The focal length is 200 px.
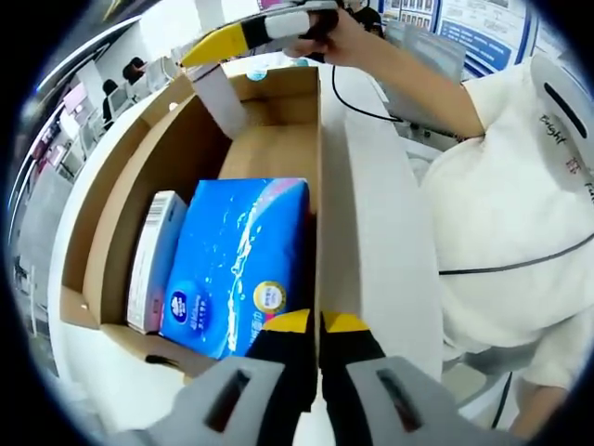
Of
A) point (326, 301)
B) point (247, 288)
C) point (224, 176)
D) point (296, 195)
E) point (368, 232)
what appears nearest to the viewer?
point (247, 288)

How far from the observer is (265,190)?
0.138m

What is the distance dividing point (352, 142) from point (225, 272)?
0.730 feet

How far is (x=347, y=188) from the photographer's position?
21.1cm

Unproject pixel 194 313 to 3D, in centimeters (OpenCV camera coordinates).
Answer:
(-7.5, 5.6, 9.8)

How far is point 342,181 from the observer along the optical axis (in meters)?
0.216

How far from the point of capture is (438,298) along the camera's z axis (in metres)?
0.153

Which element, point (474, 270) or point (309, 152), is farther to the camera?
point (309, 152)

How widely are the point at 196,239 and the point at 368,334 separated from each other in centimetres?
12.5

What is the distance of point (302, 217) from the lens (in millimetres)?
136

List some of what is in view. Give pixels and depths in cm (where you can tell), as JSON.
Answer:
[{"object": "soft blue tissue pack", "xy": [237, 266], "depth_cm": 11.2}, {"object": "bottle", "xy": [219, 100]}, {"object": "small white carton", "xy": [153, 260], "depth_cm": 11.0}, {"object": "white shirt", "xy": [510, 187]}, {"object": "open cardboard shoe box", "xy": [110, 252]}]

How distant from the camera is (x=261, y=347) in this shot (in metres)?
0.067

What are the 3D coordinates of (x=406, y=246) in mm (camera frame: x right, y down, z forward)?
(94, 22, 179)

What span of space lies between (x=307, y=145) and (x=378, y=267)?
0.168 m

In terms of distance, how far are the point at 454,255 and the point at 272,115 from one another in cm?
29.6

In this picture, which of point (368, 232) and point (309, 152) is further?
point (309, 152)

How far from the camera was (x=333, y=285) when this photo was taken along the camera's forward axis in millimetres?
166

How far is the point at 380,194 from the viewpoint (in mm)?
207
